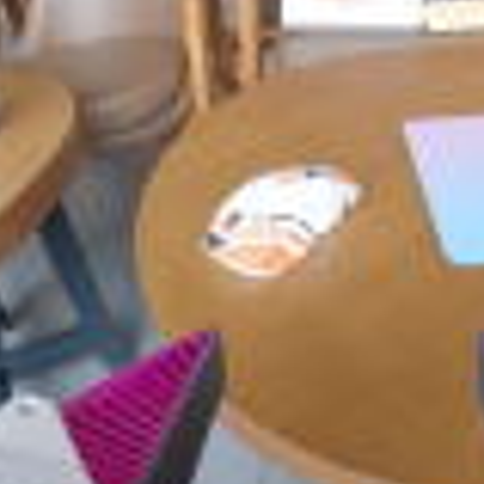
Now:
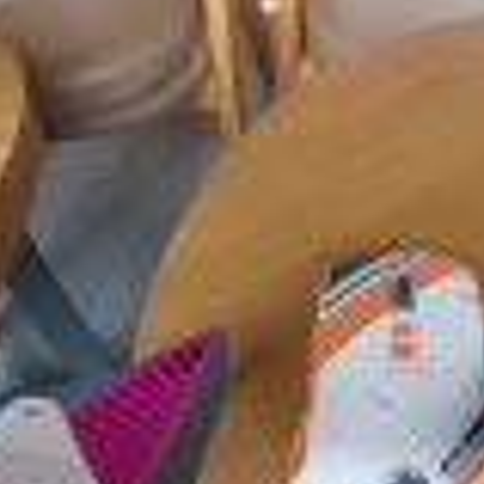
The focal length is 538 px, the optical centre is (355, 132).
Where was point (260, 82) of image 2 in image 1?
hidden
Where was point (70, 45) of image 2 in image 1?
[88, 85]
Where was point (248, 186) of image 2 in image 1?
[206, 134]
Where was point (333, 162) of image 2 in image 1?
[252, 123]
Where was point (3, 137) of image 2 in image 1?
[63, 119]
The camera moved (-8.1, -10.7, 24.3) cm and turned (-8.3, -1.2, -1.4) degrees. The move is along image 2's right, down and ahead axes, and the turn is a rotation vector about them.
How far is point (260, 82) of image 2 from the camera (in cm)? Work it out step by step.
Match in image 1: hidden, so can't triangulate
Depth ≈ 134.3 cm
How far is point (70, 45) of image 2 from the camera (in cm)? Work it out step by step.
Match in image 1: (88, 85)
Lens distortion: too large to triangulate
Depth ≈ 64.1 cm
